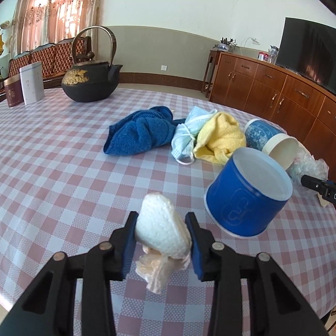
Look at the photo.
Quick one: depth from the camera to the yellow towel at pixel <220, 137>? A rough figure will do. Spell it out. eighteen centimetres
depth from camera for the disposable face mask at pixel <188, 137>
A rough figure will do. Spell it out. nineteen centimetres
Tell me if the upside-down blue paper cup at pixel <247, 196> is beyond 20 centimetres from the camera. no
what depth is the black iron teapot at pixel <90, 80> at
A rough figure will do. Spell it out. twenty-seven centimetres
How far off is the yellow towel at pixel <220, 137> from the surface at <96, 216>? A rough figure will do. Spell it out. sixteen centimetres
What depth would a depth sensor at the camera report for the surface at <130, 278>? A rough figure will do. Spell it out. nine centimetres
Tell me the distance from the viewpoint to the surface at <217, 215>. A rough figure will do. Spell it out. fourteen centimetres
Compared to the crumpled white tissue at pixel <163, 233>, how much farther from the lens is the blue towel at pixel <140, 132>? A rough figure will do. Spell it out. eight centimetres
